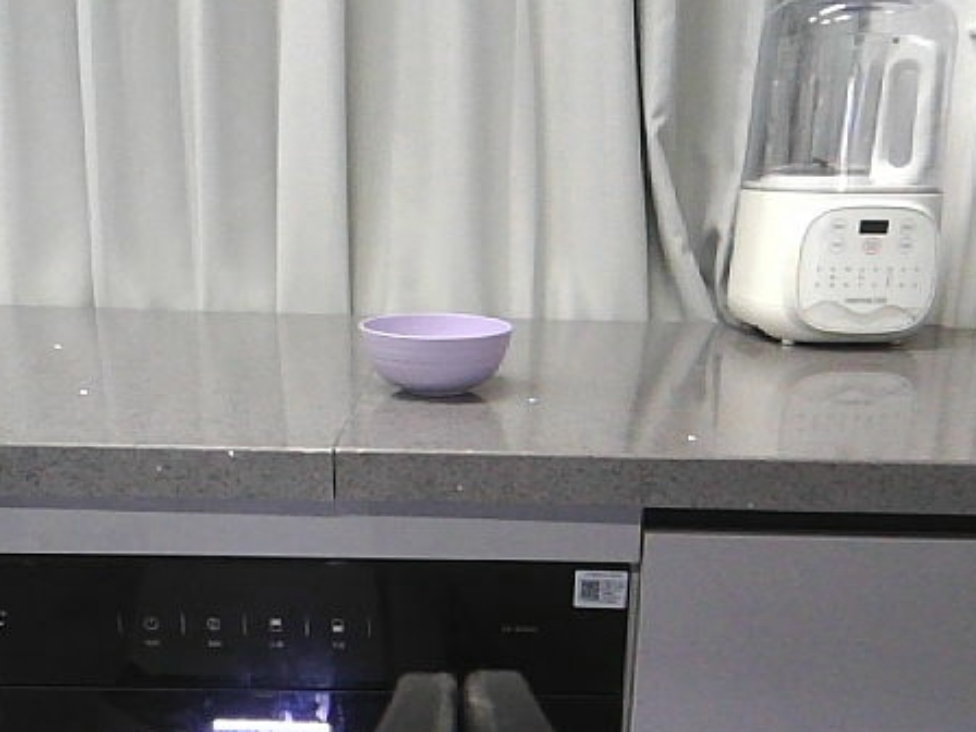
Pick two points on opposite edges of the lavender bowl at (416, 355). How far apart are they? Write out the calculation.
True span ≈ 11.1 cm
Opposite edges: (371, 355), (502, 355)
Span in the image = 502 - 371 = 131 px
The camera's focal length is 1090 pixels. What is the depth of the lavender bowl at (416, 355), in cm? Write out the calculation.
Distance from the camera = focal length · true span / span in the image = 1090 · 11.1 / 131 = 92.4 cm
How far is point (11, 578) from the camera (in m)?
0.83
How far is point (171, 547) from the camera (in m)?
0.82
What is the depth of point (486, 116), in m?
1.34
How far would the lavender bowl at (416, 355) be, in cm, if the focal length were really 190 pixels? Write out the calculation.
Distance from the camera = focal length · true span / span in the image = 190 · 11.1 / 131 = 16.1 cm
